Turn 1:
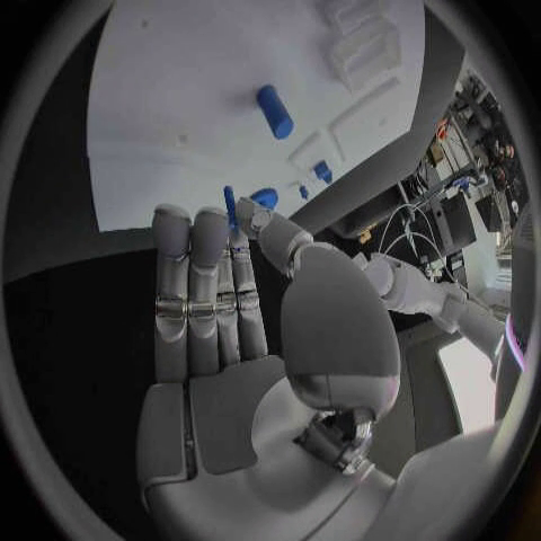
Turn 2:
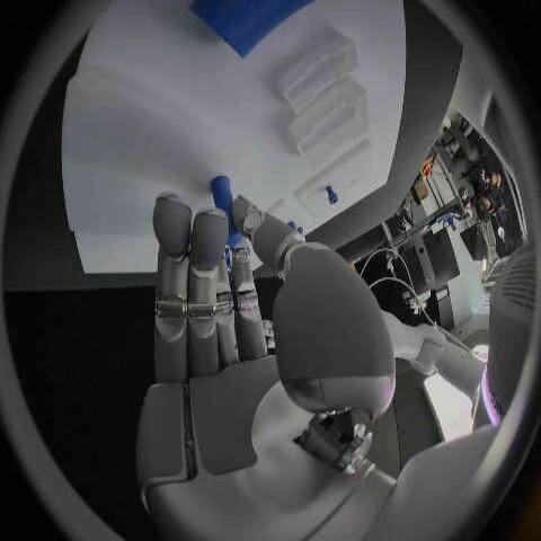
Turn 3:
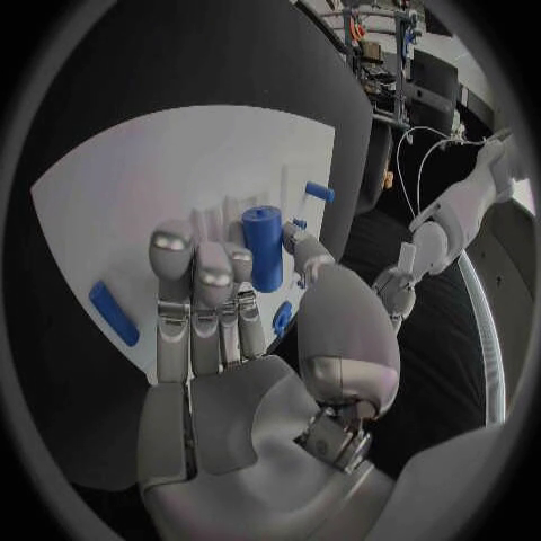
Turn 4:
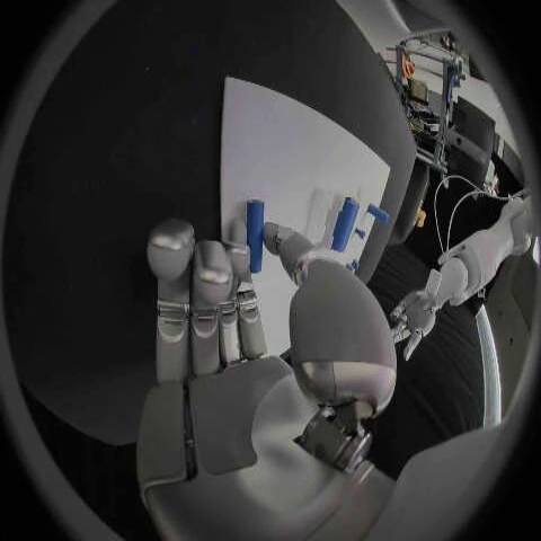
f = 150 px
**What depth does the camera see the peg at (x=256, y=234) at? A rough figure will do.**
13 centimetres.

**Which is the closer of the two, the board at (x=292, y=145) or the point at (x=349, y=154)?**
The board at (x=292, y=145).

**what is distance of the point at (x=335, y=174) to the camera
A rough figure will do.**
16 centimetres.

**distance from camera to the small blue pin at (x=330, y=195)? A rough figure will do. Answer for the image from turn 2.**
18 centimetres.

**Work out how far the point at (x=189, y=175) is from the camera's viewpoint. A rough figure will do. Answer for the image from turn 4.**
9 centimetres.

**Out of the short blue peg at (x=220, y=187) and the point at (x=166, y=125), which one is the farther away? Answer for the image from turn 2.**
The short blue peg at (x=220, y=187).

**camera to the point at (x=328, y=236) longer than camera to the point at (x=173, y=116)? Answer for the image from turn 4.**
Yes.

